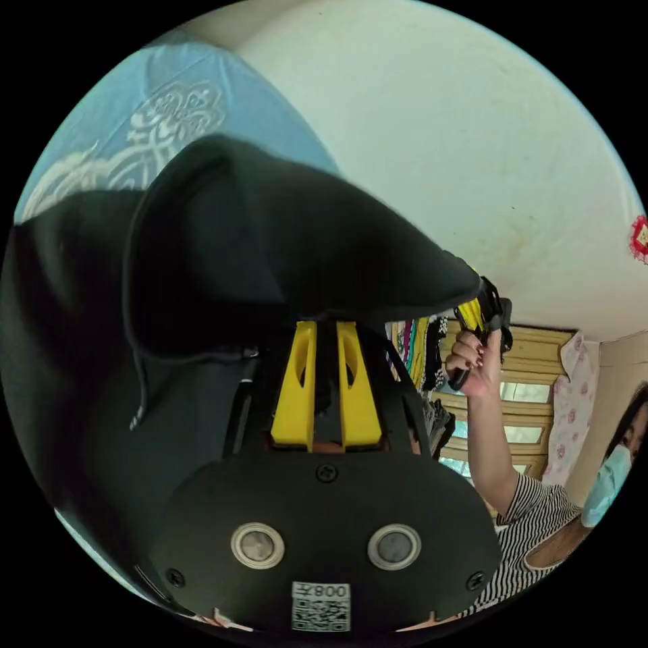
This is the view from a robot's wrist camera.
(1) Please report the distance between the lens and point (434, 359). (in cm) Roughly is fine. Tell me briefly.
Solution: About 78 cm.
